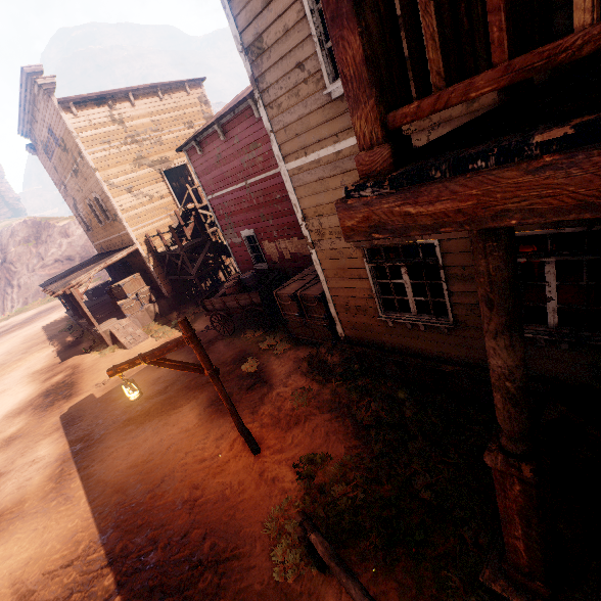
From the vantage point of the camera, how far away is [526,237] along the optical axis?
167 inches

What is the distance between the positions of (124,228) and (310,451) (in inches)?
646

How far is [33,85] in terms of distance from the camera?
1478cm

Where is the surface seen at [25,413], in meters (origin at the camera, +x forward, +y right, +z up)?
(13.30, -11.46, -4.71)

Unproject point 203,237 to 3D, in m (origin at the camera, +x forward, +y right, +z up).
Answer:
(16.16, -4.77, 3.09)

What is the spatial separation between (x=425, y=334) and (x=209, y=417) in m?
6.00

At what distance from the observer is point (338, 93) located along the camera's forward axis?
473cm

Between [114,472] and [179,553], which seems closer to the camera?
[179,553]

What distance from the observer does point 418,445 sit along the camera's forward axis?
18.2ft

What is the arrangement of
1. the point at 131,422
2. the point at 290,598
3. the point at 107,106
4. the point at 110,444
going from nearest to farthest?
the point at 290,598
the point at 110,444
the point at 131,422
the point at 107,106

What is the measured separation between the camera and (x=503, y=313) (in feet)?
6.17

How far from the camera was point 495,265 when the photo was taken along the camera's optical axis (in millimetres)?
1775

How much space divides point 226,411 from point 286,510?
364cm

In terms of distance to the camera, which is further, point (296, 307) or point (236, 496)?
point (296, 307)

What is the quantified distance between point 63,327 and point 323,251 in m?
28.1

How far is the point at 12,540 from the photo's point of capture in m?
7.10

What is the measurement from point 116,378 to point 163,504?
323 inches

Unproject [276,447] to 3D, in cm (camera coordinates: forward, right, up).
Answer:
(685, -51, -312)

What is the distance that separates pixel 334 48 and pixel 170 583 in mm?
7039

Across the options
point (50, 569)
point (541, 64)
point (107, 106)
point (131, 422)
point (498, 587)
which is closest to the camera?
point (541, 64)

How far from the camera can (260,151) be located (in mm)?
10615

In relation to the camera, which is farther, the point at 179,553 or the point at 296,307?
the point at 296,307

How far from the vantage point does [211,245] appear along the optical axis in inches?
648
